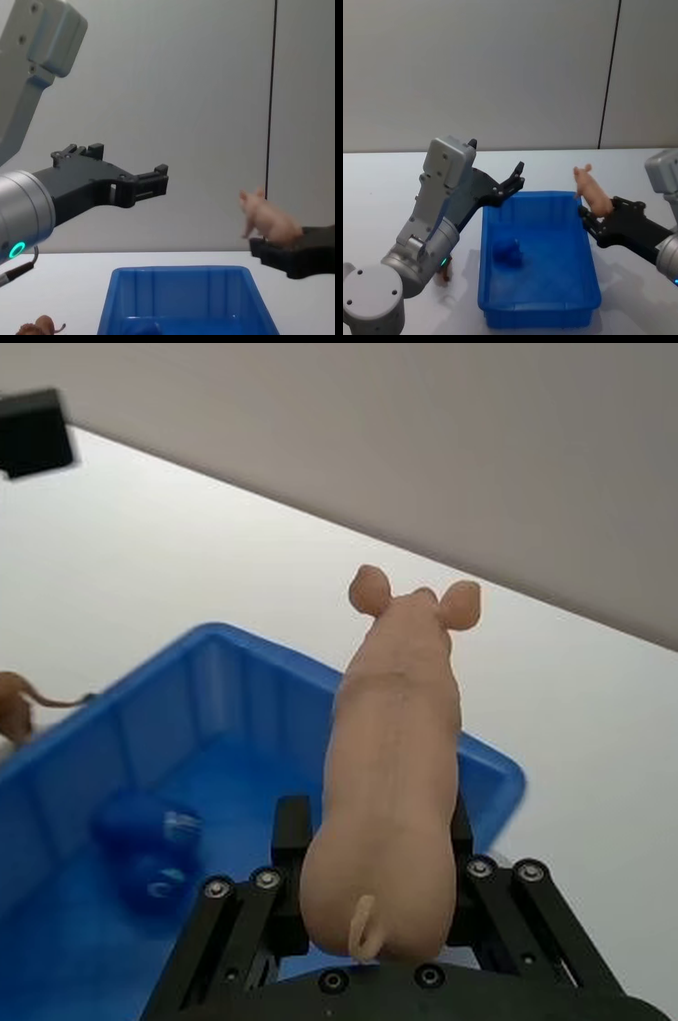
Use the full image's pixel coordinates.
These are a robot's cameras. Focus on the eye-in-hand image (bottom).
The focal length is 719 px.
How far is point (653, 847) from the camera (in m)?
0.359
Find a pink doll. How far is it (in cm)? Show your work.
Position in the image: (391, 747)
Endpoints: (325, 757), (457, 776)
Size in the image = sqrt((457 - 325)^2 + (776 - 757)^2) = 133 px
True size: about 2.8 cm
Distance from the camera = focal length * true size / size in the image = 719 * 2.8 / 133 = 15.1 cm
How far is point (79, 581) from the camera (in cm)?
52.1
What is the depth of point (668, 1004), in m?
0.296
